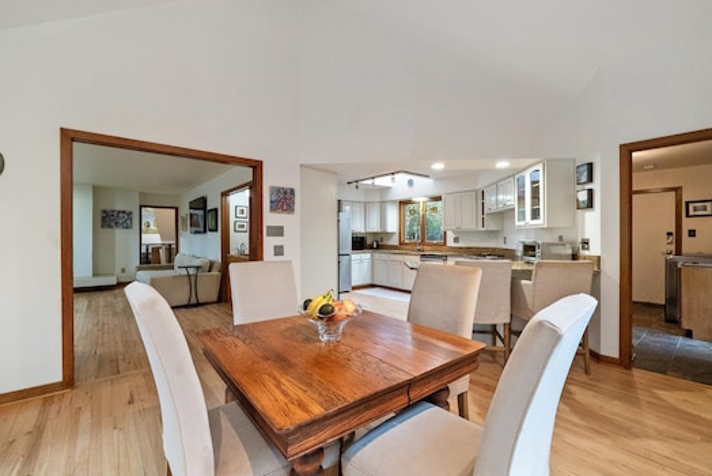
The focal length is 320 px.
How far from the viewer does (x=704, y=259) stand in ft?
14.0

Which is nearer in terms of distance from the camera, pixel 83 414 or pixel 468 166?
pixel 83 414

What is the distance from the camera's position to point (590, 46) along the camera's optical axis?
9.58 feet

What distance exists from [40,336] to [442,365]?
2.79 metres

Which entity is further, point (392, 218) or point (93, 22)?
point (392, 218)

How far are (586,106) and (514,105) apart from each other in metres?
0.63

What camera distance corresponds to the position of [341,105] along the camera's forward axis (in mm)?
3686

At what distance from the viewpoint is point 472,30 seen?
10.3ft

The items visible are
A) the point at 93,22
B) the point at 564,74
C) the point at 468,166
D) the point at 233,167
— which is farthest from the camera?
the point at 233,167

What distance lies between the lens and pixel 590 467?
165 cm

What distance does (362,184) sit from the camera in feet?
20.8

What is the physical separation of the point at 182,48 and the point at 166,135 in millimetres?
809

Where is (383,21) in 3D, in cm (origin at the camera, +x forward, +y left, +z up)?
(350, -28, 229)

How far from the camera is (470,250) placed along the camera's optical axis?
234 inches

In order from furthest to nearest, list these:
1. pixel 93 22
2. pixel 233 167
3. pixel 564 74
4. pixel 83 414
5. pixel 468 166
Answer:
pixel 233 167 > pixel 468 166 > pixel 564 74 > pixel 93 22 > pixel 83 414

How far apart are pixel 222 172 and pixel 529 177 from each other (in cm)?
483

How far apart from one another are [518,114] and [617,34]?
2.94ft

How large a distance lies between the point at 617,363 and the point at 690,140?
1910mm

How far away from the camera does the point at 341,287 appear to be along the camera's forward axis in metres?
6.43

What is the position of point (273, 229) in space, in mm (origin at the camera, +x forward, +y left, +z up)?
(3493, 910, 91)

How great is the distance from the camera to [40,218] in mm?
2200

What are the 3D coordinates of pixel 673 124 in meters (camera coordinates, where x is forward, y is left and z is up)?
(2.73, -2.51, 0.89)

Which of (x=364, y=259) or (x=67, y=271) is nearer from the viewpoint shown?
(x=67, y=271)
